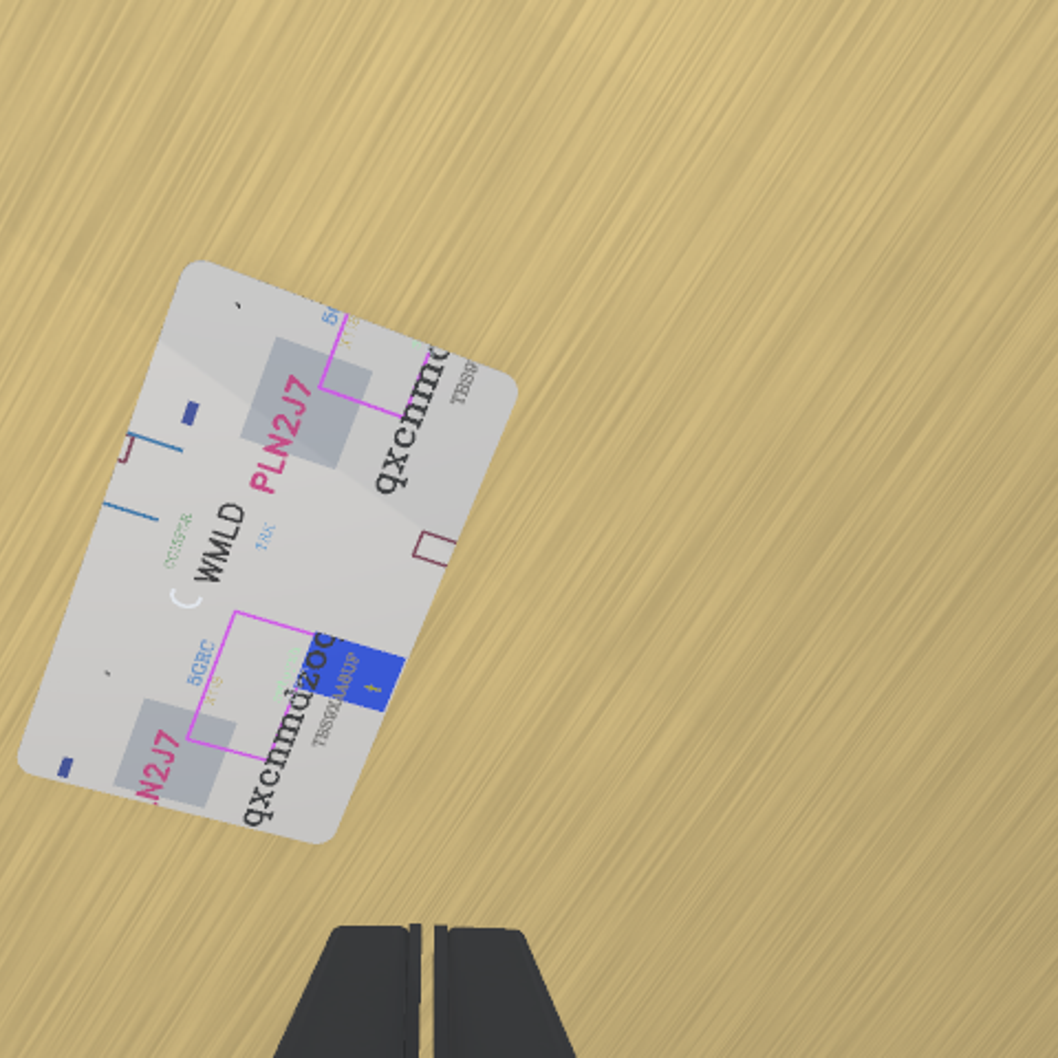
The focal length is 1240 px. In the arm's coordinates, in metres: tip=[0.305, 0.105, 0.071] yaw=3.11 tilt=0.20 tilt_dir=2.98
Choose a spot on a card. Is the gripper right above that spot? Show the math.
Card: at (263, 558)
Where the gripper would land: (316, 567)
Error right in the picture ≈ -0.008 m
Error up in the picture ≈ 0.003 m
Picture right, in the arm's axes = (cos(yaw), sin(yaw)) = (cos(3.11), sin(3.11)) = (-1.000, 0.032)
Picture up, in the arm's axes = (-sin(yaw), cos(yaw)) = (-0.032, -1.000)
Move = error right × picture right + error up × picture up = -0.008 × (-1.000, 0.032) + 0.003 × (-0.032, -1.000) = (0.008, -0.003) m
Target = tip + move = (0.305, 0.105) + (0.008, -0.003) = (0.313, 0.102) m
Distance to move = √(0.008² + (-0.003)²) = 0.009 m
Lined up (within 0.02 m)? 0.009 < 0.02, so yes
